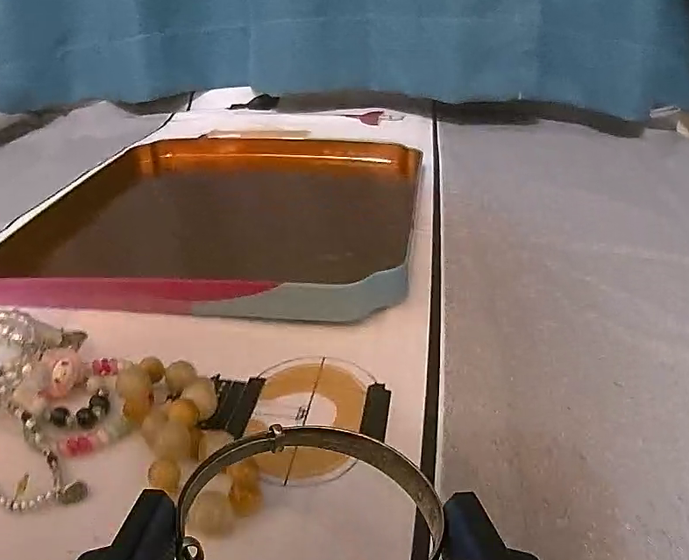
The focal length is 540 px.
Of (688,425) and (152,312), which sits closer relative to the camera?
(688,425)

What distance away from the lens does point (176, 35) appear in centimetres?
62.8

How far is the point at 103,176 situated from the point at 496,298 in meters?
0.322

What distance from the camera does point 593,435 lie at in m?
0.172

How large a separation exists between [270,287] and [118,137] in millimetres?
472

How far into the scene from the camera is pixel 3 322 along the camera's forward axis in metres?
0.223

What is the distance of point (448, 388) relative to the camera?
0.641 feet

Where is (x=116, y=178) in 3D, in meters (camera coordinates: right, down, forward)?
(-0.188, -0.090, 0.419)

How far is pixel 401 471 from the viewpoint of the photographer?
128 millimetres

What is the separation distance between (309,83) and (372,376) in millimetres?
475

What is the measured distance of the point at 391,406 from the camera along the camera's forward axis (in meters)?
0.188

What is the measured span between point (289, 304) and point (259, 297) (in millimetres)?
13

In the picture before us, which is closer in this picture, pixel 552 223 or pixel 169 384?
pixel 169 384

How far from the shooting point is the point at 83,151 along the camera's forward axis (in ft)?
1.798

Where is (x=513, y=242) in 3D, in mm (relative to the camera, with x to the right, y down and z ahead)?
(99, -24, 308)

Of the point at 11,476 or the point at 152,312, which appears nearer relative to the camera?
the point at 11,476

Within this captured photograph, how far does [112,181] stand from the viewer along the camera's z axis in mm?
414

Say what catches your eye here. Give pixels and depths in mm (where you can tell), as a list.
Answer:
- tray (217, 296): 229 mm
- thin metal bangle (314, 537)
- yellow bead bracelet (174, 414)
